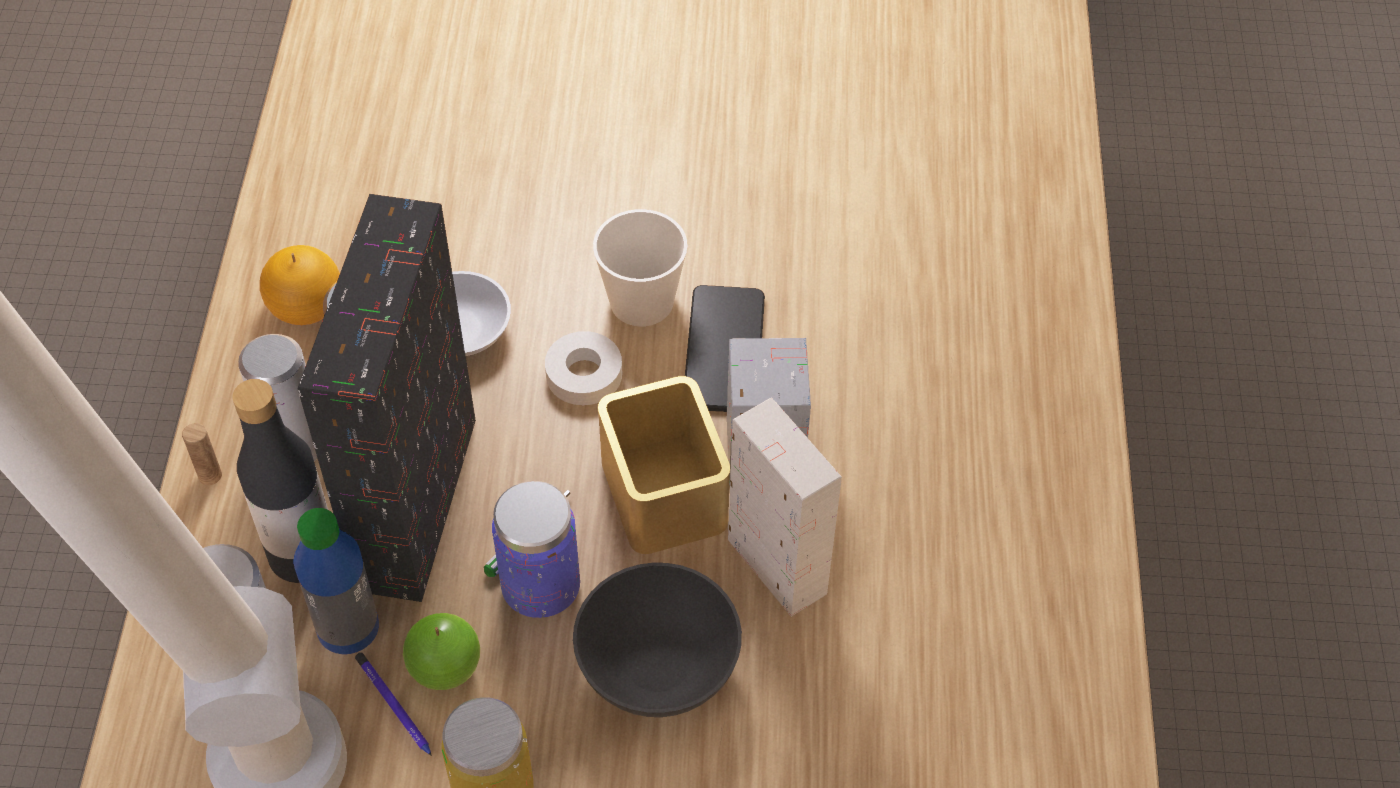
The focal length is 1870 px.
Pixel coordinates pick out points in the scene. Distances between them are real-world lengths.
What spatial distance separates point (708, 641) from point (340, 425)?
0.366 meters

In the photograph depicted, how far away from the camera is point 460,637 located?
4.883ft

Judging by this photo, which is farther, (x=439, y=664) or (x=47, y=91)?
(x=47, y=91)

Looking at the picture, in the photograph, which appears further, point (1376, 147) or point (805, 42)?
point (1376, 147)

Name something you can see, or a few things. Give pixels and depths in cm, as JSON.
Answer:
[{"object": "bottle", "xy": [274, 475], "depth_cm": 145.5}, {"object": "cylinder", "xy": [202, 454], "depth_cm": 159.5}]

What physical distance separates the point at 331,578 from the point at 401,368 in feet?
0.597

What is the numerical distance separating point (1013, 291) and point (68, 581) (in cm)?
125.3

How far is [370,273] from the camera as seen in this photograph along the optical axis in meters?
1.395

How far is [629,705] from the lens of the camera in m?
1.457

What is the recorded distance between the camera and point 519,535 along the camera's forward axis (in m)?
1.468

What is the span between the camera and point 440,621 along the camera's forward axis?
58.81 inches

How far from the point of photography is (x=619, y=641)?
1540 millimetres

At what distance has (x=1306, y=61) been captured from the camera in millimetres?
2861

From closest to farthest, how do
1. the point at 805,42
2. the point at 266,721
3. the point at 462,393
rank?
the point at 266,721 → the point at 462,393 → the point at 805,42

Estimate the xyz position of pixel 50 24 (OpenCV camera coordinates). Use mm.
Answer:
(-1005, -571, 2888)

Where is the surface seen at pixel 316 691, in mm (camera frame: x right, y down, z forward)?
(-312, 242, 1518)

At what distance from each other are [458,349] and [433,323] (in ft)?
0.331

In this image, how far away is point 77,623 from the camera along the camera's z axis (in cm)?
227.9
